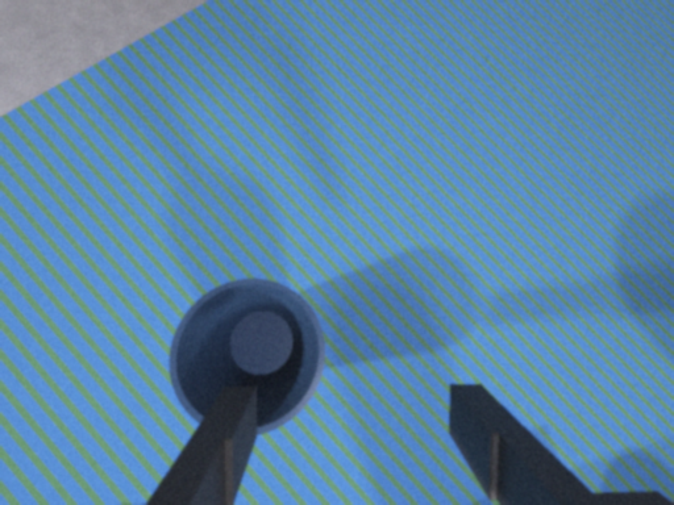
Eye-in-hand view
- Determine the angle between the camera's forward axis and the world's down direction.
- 14 deg
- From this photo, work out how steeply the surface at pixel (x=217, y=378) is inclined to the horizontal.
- 78 deg
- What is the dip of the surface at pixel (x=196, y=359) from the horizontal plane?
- 78 deg
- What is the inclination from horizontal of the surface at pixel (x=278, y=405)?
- 78 deg
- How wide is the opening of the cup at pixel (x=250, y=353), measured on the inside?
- 6.3 centimeters
